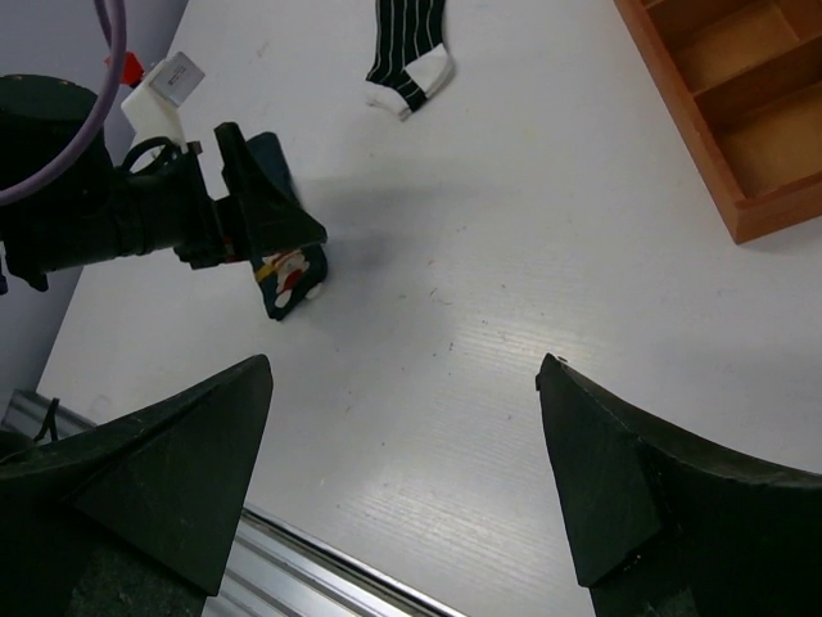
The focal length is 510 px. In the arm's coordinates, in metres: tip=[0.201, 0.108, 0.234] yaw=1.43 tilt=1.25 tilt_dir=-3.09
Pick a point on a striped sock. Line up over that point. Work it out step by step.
Striped sock: at (412, 67)
Spot straight below the gripper: (591, 427)
Error right in the image ≈ -0.137 m
Error up in the image ≈ 0.357 m
Image right, in the arm's axes = (cos(yaw), sin(yaw)) = (cos(1.43), sin(1.43)) = (0.140, 0.990)
Image up, in the arm's axes = (-sin(yaw), cos(yaw)) = (-0.990, 0.140)
Move = error right × image right + error up × image up = -0.137 × (0.140, 0.990) + 0.357 × (-0.990, 0.140) = (-0.373, -0.086) m
Target = tip + move = (0.201, 0.108) + (-0.373, -0.086) = (-0.172, 0.022) m
Distance to move = √((-0.373)² + (-0.086)²) = 0.383 m
Lined up before the move (within 0.02 m)? 0.383 ≥ 0.02, so no
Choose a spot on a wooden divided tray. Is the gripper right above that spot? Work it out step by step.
Wooden divided tray: at (749, 106)
Spot straight below the gripper: (591, 427)
Error right in the image ≈ 0.126 m
Error up in the image ≈ 0.202 m
Image right, in the arm's axes = (cos(yaw), sin(yaw)) = (cos(1.43), sin(1.43)) = (0.140, 0.990)
Image up, in the arm's axes = (-sin(yaw), cos(yaw)) = (-0.990, 0.140)
Move = error right × image right + error up × image up = 0.126 × (0.140, 0.990) + 0.202 × (-0.990, 0.140) = (-0.182, 0.153) m
Target = tip + move = (0.201, 0.108) + (-0.182, 0.153) = (0.019, 0.261) m
Distance to move = √((-0.182)² + 0.153²) = 0.238 m
Lined up (within 0.02 m)? 0.238 ≥ 0.02, so no
